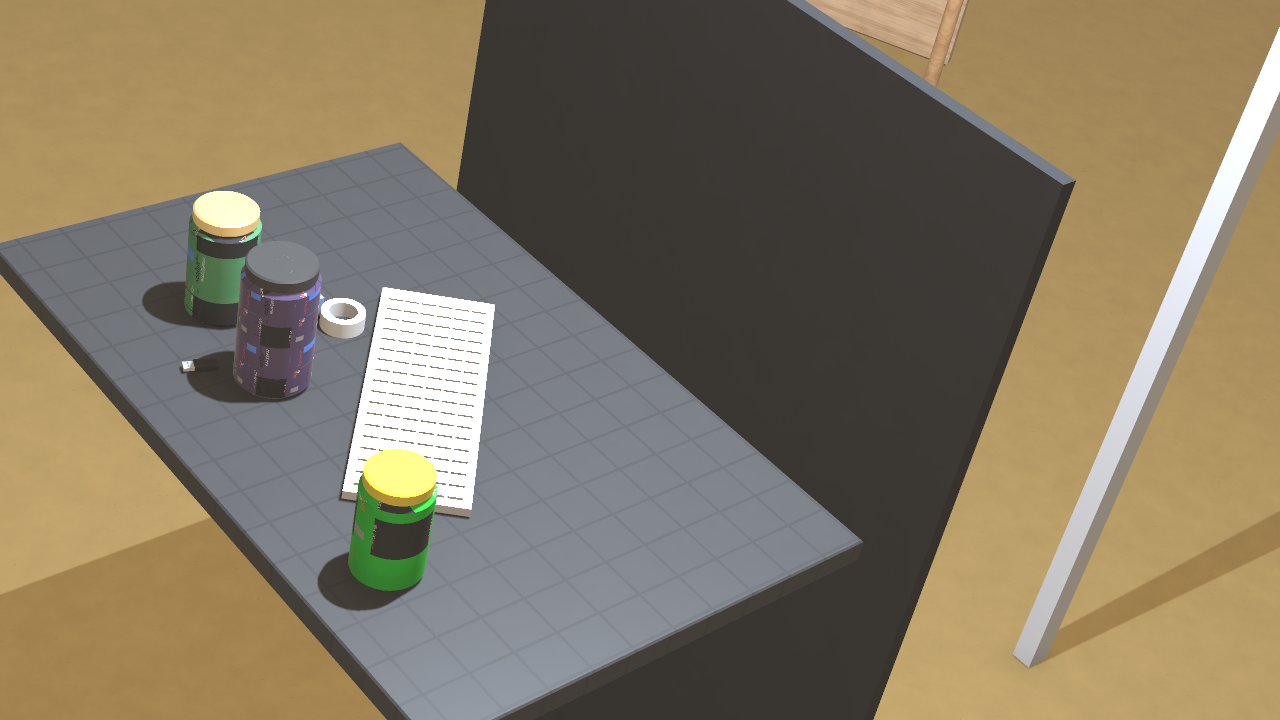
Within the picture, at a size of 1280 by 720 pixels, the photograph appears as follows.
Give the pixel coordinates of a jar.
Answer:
[393,520]

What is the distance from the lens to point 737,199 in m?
2.225

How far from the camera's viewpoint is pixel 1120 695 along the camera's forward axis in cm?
321.8

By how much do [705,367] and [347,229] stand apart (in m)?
0.461

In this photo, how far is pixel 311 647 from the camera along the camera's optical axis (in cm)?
296.7

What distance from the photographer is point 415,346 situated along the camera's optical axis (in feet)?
7.036

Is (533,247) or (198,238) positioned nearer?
(198,238)

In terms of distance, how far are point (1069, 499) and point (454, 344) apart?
1.789 m

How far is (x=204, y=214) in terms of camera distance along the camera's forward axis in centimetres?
206.3

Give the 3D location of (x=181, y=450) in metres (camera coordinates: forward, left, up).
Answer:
(1.964, 0.463, -0.091)

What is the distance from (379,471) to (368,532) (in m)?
0.060

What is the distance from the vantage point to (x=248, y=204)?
2093 millimetres

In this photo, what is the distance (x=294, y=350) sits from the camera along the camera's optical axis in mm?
2018

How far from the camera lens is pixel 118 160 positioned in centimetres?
392.0

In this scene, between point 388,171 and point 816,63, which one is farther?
point 388,171

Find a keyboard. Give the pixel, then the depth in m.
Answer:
(425,390), 2.091 m

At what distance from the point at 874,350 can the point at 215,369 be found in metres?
0.710

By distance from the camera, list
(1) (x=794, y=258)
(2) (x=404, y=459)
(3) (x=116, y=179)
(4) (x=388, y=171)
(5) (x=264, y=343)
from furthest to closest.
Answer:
(3) (x=116, y=179) > (4) (x=388, y=171) > (1) (x=794, y=258) > (5) (x=264, y=343) > (2) (x=404, y=459)

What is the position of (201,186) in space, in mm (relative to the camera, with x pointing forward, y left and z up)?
(3901, 880, 348)
